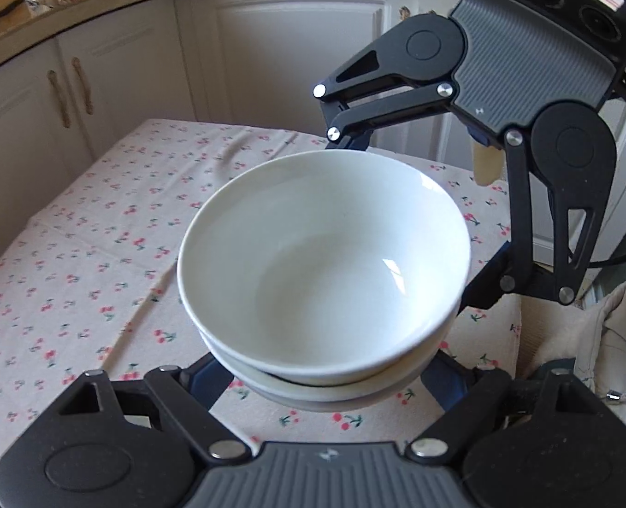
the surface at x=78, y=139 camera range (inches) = 24.3
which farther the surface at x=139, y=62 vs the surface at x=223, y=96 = surface at x=223, y=96
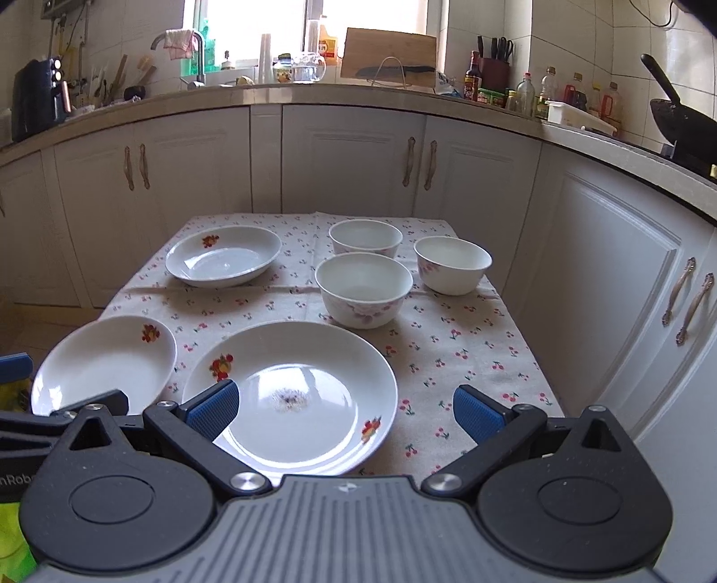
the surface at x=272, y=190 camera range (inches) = 34.9
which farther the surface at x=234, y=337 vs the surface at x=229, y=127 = surface at x=229, y=127
